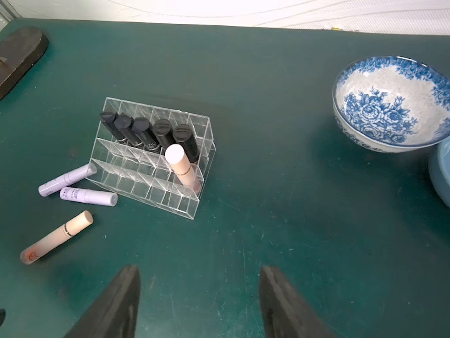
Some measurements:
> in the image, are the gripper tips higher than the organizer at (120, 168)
No.
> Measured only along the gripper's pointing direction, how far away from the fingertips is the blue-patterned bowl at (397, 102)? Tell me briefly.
Roughly 8.4 inches.
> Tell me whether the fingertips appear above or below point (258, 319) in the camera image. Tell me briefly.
In the camera image, the fingertips are above point (258, 319).
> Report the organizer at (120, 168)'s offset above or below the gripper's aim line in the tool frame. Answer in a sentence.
Go 3.0 inches down.
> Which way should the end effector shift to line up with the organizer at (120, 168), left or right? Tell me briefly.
Easy: left.
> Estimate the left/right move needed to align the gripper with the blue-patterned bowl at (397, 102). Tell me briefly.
9.9 inches right.
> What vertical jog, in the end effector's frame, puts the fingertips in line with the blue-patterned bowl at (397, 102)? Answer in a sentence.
Go 0.6 inches up.
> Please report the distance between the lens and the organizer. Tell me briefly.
12.7 inches.
